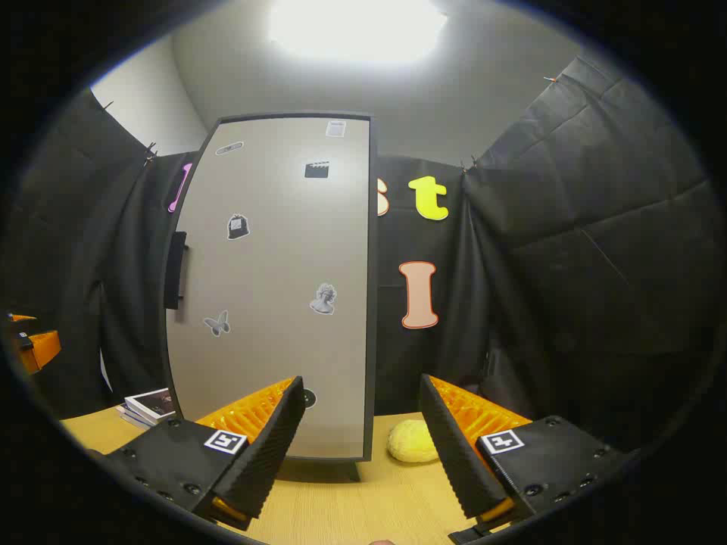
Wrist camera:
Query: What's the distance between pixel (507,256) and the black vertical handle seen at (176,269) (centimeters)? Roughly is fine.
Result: 84 cm
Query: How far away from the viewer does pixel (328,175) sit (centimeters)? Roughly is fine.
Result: 40 cm
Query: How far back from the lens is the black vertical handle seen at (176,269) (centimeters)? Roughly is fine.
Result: 31 cm
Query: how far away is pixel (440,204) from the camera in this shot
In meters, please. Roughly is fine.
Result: 1.15 m
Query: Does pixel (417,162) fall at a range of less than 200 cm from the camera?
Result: yep
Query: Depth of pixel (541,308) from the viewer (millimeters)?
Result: 511 mm
